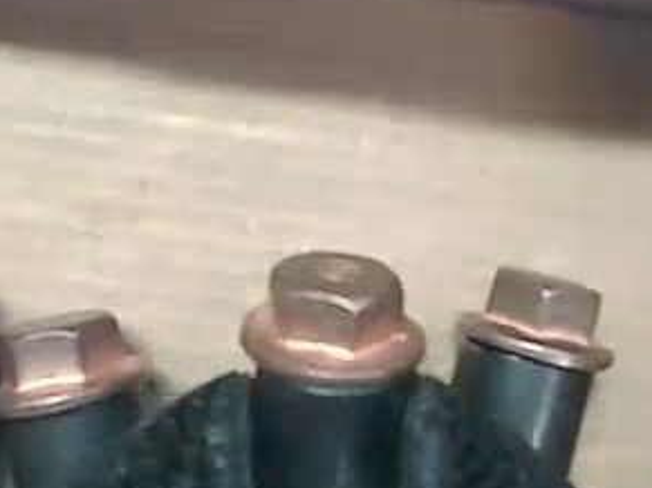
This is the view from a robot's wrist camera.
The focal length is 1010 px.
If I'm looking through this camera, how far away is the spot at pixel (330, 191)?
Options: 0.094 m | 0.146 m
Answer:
0.146 m
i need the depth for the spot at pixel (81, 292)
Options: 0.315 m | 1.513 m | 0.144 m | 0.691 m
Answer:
0.144 m
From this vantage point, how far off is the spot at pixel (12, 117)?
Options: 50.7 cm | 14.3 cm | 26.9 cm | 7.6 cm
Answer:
14.3 cm
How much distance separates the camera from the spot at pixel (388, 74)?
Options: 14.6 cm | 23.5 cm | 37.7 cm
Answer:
14.6 cm
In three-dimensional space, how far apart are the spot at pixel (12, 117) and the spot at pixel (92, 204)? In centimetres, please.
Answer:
1.7 cm.
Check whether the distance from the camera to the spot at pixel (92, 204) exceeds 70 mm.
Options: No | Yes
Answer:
Yes
